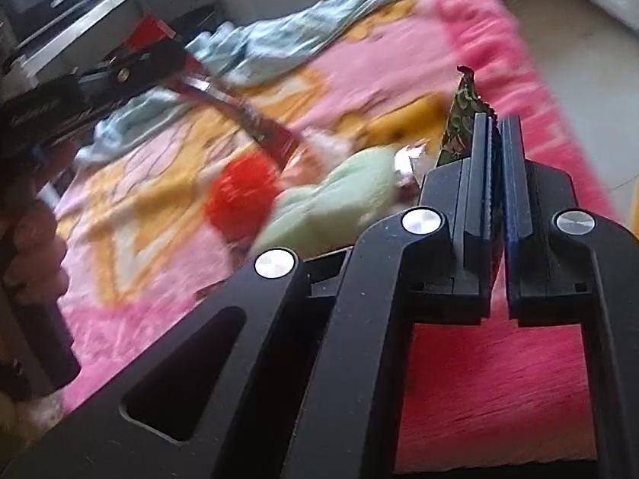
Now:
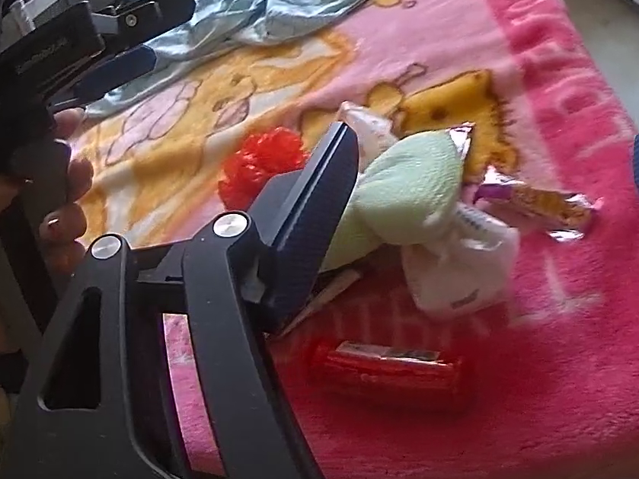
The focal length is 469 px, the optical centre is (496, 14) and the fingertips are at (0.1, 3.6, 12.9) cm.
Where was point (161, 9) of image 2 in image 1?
[152, 60]
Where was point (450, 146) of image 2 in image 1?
[389, 159]
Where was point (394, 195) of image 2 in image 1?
[338, 202]
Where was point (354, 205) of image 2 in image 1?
[309, 214]
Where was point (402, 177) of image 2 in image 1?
[345, 187]
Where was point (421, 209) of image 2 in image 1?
[357, 211]
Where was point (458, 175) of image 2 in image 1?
[391, 183]
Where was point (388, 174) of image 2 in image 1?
[335, 185]
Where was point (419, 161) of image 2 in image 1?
[361, 173]
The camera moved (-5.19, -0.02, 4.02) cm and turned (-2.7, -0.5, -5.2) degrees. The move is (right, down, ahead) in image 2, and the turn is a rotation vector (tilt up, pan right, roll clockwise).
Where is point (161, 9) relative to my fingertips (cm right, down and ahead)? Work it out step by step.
Same point in image 1: (152, 60)
Lens distortion: too large to triangulate
Estimated depth: about 17.2 cm
Right of the camera: about -15.2 cm
Down from the camera: about -0.2 cm
From the fingertips = (right, down, depth) - fingertips = (-15.2, -0.2, 17.2) - (0.1, 3.6, 12.9) = (-15.3, -3.8, 4.3) cm
Is that point where the fingertips would close? no
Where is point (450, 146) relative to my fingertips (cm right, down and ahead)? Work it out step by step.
Same point in image 1: (389, 159)
Lens distortion: too large to triangulate
Estimated depth: about 26.8 cm
Right of the camera: about -2.7 cm
Down from the camera: about 7.8 cm
From the fingertips = (right, down, depth) - fingertips = (-2.7, 7.8, 26.8) - (0.1, 3.6, 12.9) = (-2.8, 4.2, 13.9) cm
Is that point where the fingertips would close? no
